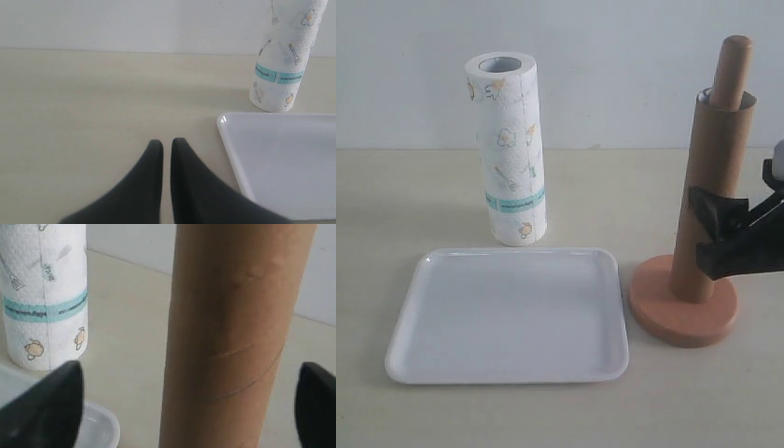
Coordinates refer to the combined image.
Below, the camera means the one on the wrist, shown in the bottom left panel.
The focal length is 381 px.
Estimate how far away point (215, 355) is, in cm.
13.9
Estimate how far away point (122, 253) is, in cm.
61.7
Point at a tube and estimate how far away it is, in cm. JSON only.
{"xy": [235, 332], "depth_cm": 13.4}
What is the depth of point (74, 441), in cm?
11.3
